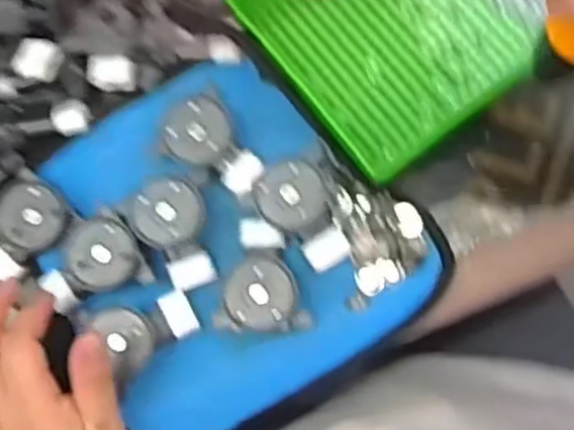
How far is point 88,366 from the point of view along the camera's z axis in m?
0.387

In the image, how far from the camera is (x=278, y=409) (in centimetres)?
59.8

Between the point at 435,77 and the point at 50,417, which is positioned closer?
the point at 50,417

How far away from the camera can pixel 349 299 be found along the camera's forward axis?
43.6 cm

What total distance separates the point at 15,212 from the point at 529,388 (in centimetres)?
34.9

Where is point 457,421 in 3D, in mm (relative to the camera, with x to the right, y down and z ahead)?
(97, 117, 434)

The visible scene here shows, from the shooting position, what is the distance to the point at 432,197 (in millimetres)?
448

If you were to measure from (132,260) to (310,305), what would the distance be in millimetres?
107

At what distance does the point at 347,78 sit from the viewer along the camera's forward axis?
458 mm

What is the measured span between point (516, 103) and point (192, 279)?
217 mm

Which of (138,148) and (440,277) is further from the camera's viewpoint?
(138,148)

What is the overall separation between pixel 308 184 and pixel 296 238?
0.033m

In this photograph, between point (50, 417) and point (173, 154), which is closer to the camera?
point (50, 417)

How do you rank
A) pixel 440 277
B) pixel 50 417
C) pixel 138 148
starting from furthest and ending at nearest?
1. pixel 138 148
2. pixel 440 277
3. pixel 50 417

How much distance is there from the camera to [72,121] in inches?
18.18

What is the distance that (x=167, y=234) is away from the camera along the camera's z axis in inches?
17.35

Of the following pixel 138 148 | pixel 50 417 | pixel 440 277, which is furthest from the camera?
pixel 138 148

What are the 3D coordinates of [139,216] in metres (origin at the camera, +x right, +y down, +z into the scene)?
(-0.086, 0.001, 0.441)

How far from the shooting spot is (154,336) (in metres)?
0.432

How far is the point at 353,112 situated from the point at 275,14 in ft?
0.257

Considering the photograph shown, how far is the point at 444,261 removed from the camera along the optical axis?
431 mm

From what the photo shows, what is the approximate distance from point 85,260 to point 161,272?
4.5cm

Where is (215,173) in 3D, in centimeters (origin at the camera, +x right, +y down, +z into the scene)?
(-4.2, -2.5, 45.0)
